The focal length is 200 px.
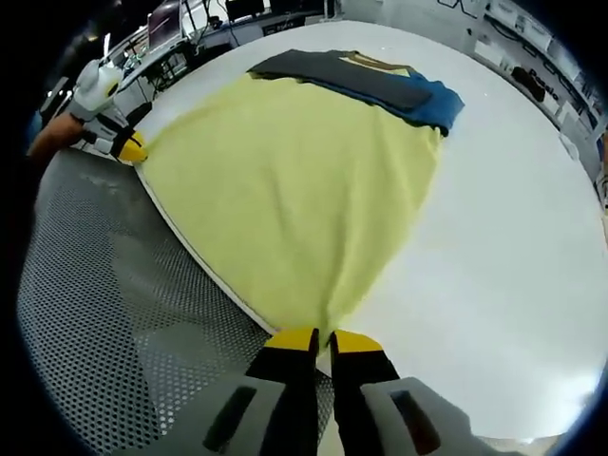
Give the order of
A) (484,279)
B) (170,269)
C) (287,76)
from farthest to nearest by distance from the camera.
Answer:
(287,76) → (170,269) → (484,279)

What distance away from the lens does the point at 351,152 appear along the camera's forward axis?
166 mm

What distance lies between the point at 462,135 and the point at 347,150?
0.16 metres

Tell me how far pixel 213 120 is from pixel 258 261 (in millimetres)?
211

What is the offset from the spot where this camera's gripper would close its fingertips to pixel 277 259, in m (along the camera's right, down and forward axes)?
(-0.037, -0.040, 0.009)

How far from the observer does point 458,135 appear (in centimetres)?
17.6

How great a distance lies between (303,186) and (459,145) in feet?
0.61

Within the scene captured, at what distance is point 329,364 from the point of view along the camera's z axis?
10.8 cm

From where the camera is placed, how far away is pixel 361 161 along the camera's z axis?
0.530 feet

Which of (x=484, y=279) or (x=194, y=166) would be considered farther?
(x=194, y=166)

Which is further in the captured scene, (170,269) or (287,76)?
(287,76)

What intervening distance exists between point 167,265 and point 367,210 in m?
0.17

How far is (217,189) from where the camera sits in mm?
164

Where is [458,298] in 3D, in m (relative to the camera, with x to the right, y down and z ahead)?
(0.106, 0.045, 0.116)

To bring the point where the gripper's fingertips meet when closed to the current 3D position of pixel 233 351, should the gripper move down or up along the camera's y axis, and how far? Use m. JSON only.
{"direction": "down", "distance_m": 0.024}

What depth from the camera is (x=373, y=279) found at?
0.12 m

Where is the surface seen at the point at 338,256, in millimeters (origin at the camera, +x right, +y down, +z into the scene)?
(16, 12, 133)

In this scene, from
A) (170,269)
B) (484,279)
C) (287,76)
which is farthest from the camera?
(287,76)

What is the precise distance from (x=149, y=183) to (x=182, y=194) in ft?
0.26

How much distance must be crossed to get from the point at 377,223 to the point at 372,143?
0.08 metres

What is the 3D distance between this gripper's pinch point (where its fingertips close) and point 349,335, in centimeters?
3.0

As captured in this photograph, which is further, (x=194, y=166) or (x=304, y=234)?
(x=194, y=166)

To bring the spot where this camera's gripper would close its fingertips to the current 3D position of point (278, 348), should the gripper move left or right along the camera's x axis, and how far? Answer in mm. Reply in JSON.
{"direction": "left", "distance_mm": 29}

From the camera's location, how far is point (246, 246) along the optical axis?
14.2 cm

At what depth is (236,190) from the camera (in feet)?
0.53

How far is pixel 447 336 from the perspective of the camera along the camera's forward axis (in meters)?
0.11

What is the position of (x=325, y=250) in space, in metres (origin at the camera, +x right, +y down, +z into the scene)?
(0.007, 0.008, 0.136)
